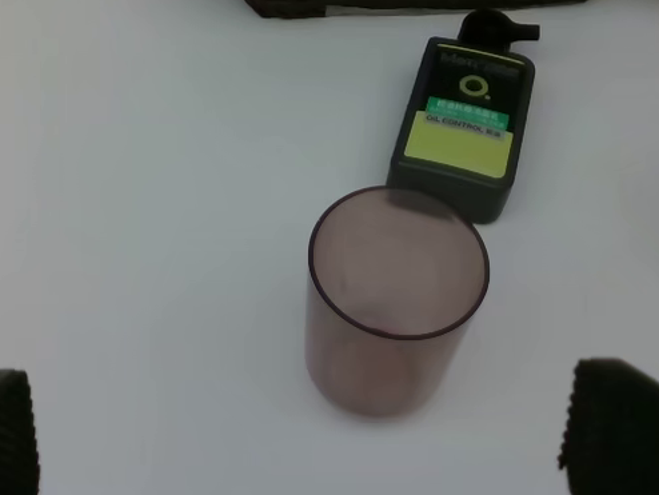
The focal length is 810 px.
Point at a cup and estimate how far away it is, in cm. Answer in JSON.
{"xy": [399, 264], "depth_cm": 36.1}
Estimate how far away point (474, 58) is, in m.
0.464
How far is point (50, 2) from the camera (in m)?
0.541
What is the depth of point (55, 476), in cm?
36.0
